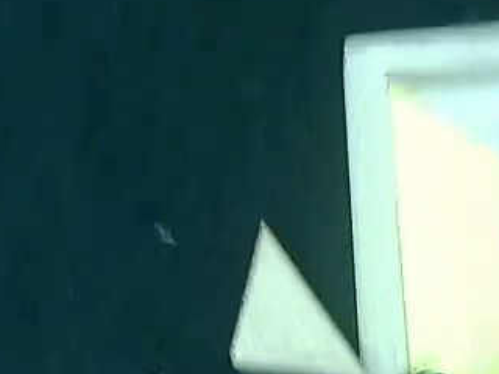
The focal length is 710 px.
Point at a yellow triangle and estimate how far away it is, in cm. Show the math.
Position in the image: (287, 338)
Endpoints: (232, 361), (317, 303)
Apparent size = sqrt((317 - 232)^2 + (361 - 303)^2) = 103 px
True size ≈ 2.5 cm
Distance from the camera = focal length * true size / apparent size = 710 * 2.5 / 103 = 17.2 cm
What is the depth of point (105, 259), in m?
0.189
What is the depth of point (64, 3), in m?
0.220
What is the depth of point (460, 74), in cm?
18.7
